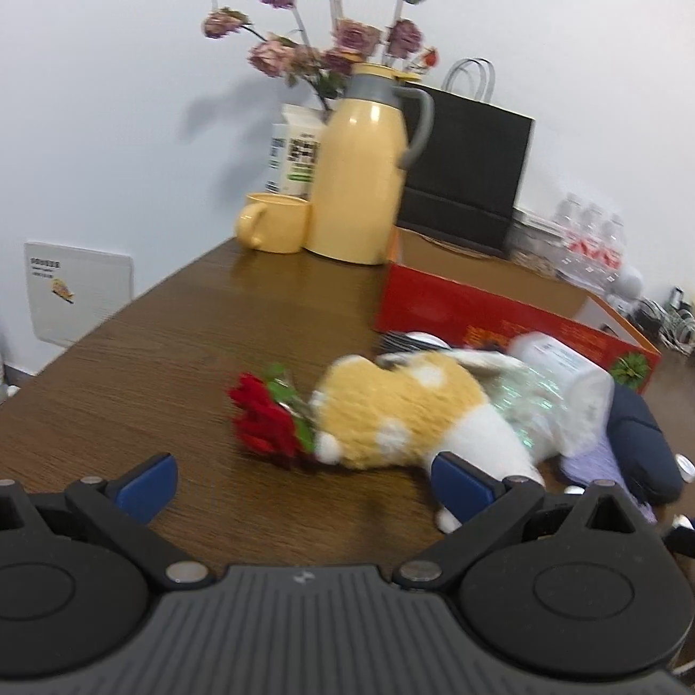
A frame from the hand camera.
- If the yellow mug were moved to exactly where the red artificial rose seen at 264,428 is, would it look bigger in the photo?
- yes
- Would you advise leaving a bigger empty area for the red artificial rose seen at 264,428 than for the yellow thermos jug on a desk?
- no
